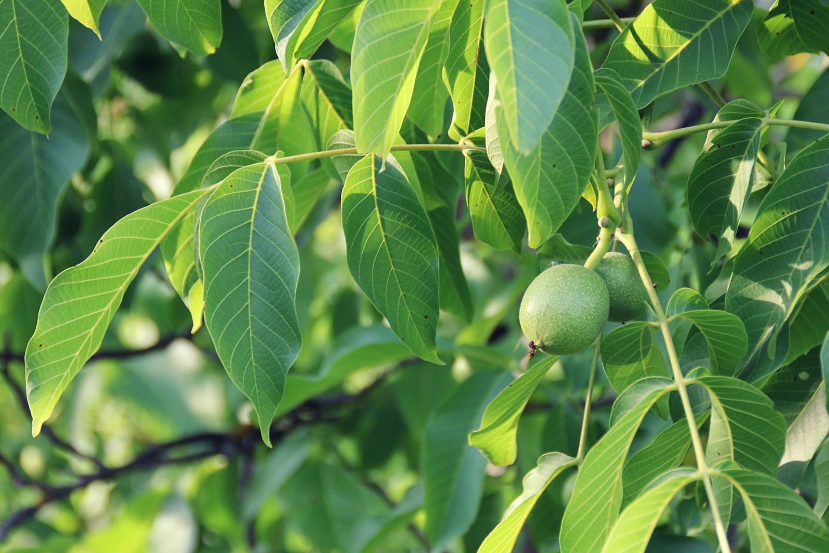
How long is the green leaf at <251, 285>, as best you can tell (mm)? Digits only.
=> 124
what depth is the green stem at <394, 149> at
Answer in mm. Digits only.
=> 528
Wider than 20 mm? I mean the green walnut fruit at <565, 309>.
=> Yes
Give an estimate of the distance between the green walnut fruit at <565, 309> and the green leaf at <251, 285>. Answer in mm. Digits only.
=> 139
